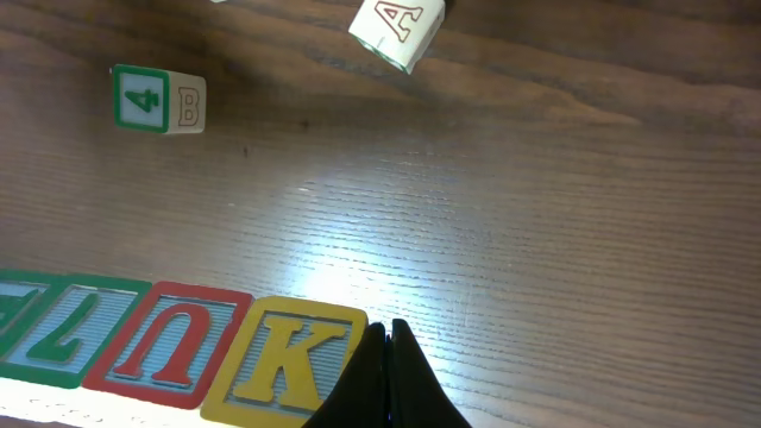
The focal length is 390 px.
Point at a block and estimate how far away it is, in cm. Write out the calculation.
Position in the image: (159, 95)
Edges: (154, 131), (161, 70)
Size in pixels = √((161 - 154)² + (131 - 70)²) = 61 px
True size ≈ 2.8 cm
Distance from the camera = focal length · true size / size in pixels = 390 · 2.8 / 61 = 17.9 cm
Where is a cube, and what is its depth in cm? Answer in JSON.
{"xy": [395, 25], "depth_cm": 15.9}
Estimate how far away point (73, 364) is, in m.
0.083
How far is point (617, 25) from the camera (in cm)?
17.2
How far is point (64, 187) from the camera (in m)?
0.234
